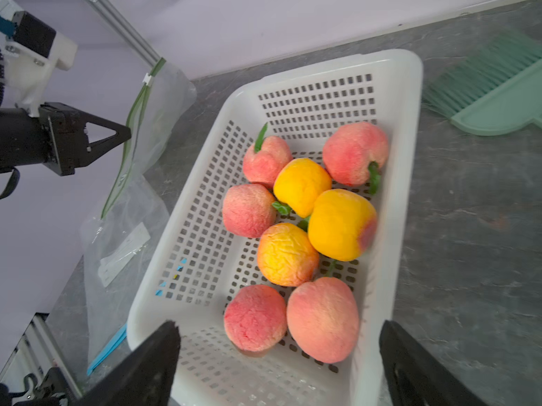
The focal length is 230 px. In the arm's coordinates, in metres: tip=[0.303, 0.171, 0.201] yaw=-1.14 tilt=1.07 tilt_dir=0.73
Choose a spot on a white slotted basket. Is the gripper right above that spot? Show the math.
White slotted basket: at (409, 145)
Where the gripper would land: (351, 344)
Offset right in the picture ≈ 0.077 m
Offset up in the picture ≈ 0.133 m
Picture right, in the arm's axes = (cos(yaw), sin(yaw)) = (cos(-1.14), sin(-1.14)) = (0.418, -0.909)
Picture up, in the arm's axes = (-sin(yaw), cos(yaw)) = (0.909, 0.418)
Move = offset right × picture right + offset up × picture up = 0.077 × (0.418, -0.909) + 0.133 × (0.909, 0.418) = (0.153, -0.014) m
Target = tip + move = (0.303, 0.171) + (0.153, -0.014) = (0.456, 0.157) m
Length of the move = √(0.153² + (-0.014)²) = 0.154 m
Lined up (within 0.02 m)? 0.154 ≥ 0.02, so no
